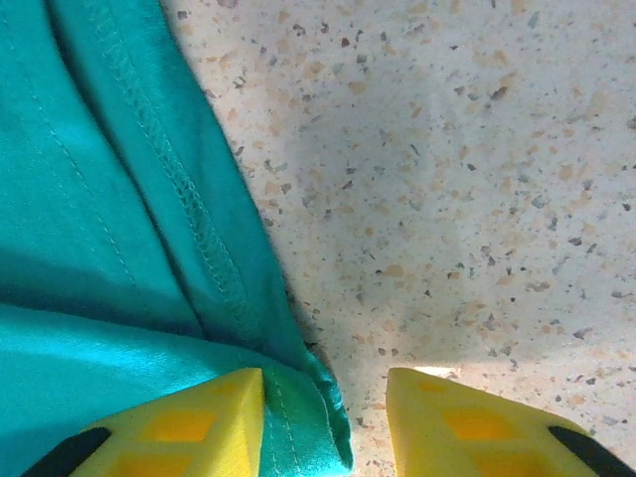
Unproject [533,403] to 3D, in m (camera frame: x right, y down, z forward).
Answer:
(0.056, 0.042, 0.101)

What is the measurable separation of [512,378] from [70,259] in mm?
117

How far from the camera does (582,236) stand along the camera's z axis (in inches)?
3.45

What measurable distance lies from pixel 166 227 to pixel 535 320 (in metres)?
0.092

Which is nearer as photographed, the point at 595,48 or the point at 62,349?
the point at 595,48

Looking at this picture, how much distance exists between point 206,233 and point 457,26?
7.1 centimetres

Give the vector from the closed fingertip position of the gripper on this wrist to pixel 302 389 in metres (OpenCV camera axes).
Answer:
(-0.006, 0.003, 0.007)

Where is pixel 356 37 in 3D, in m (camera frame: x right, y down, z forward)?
(0.008, -0.043, 0.081)

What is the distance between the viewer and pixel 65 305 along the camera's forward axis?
0.102 metres

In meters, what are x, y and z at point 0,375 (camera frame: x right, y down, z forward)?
(-0.088, 0.037, 0.106)

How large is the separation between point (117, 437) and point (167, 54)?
7.6 cm

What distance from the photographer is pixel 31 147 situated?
9.0 centimetres

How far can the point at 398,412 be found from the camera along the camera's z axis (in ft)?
0.267

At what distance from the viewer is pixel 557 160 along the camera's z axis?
0.275ft

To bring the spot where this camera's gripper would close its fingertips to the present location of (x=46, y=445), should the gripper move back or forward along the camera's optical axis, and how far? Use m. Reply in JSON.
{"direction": "forward", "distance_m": 0.020}

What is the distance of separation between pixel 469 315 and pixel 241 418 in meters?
0.058

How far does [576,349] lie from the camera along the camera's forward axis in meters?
0.095

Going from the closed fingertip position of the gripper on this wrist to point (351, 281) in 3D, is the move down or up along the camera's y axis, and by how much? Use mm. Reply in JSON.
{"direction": "up", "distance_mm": 25}

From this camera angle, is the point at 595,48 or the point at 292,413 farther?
the point at 292,413

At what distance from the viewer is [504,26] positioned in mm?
78

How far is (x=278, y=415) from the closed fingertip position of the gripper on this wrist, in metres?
0.018

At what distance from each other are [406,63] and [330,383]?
80 mm

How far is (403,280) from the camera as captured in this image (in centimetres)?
9.5

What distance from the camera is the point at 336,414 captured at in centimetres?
10.6
